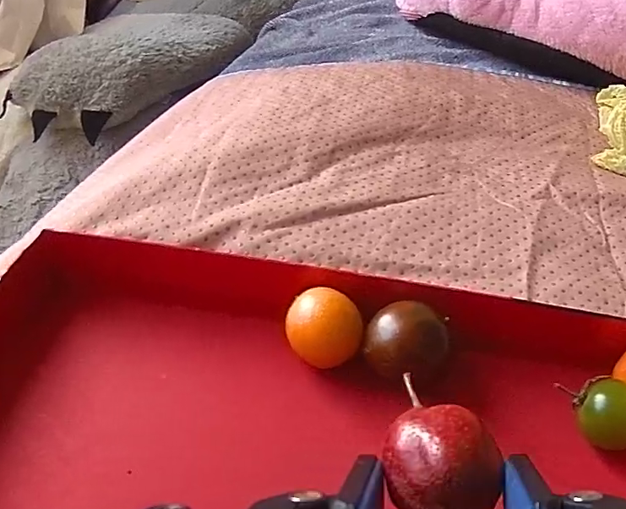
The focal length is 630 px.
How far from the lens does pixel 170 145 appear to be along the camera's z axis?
0.445 metres

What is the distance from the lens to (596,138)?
0.460 metres

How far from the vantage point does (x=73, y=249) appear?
1.004ft

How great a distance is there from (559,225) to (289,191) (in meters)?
0.167

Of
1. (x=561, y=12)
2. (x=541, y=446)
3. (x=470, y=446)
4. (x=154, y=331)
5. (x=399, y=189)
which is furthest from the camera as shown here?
(x=561, y=12)

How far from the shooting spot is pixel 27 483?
22.5cm

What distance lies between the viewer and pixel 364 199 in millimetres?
379

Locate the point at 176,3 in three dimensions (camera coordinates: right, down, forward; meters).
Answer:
(-0.273, -0.471, 1.110)

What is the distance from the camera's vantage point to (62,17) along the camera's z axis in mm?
1058

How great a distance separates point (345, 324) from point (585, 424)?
4.44 inches

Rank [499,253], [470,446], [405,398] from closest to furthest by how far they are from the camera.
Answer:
[470,446], [405,398], [499,253]

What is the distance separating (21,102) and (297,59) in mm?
419

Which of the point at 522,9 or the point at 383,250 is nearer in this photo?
the point at 383,250

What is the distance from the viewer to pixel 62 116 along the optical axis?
2.479 feet

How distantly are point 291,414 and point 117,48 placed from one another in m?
0.676

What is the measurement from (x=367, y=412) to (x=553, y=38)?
0.407 m

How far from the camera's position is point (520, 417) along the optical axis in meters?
0.259

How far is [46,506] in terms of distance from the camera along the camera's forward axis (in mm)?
218

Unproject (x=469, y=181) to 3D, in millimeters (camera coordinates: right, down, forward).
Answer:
(102, -49, 407)

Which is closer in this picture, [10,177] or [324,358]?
[324,358]

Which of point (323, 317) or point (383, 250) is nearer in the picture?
point (323, 317)

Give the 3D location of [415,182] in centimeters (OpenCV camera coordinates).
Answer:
(6.5, -4.7, 39.9)

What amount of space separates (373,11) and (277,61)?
0.505ft
